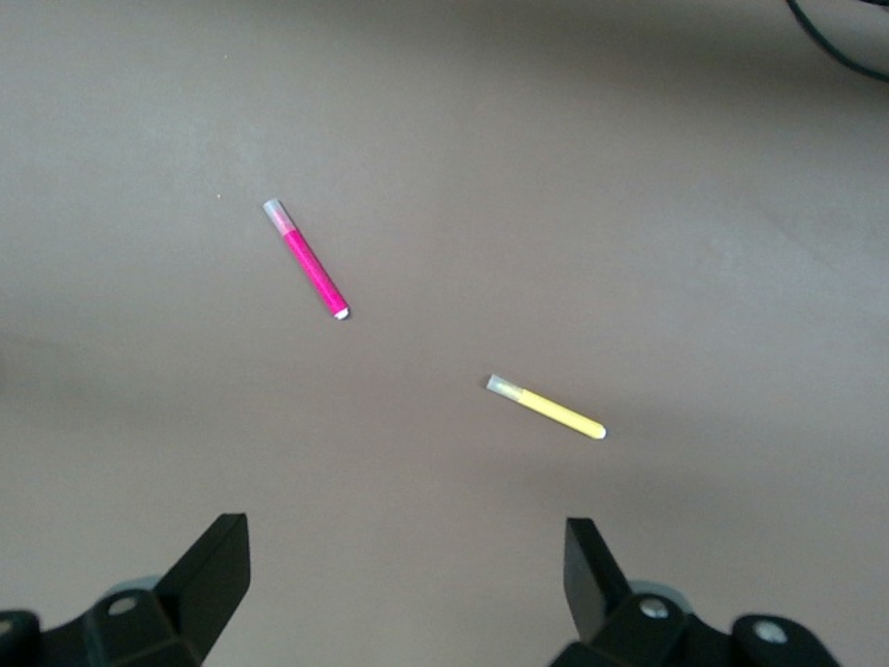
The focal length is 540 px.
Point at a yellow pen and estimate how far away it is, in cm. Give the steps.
Pixel: (497, 385)
Endpoints: (489, 380), (604, 435)
Span in pixels = √((604 − 489)² + (435 − 380)²) = 127 px
Real span ≈ 13.4 cm
Depth = focal length × real span ÷ span in pixels = 540 × 13.4 ÷ 127 = 57.0 cm
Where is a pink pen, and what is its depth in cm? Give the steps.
Pixel: (331, 298)
Endpoints: (268, 200), (344, 317)
Span in pixels = √((344 − 268)² + (317 − 200)²) = 140 px
Real span ≈ 13.7 cm
Depth = focal length × real span ÷ span in pixels = 540 × 13.7 ÷ 140 = 52.8 cm
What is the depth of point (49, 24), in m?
0.509
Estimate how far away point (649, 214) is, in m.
0.539
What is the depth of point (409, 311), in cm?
54.7
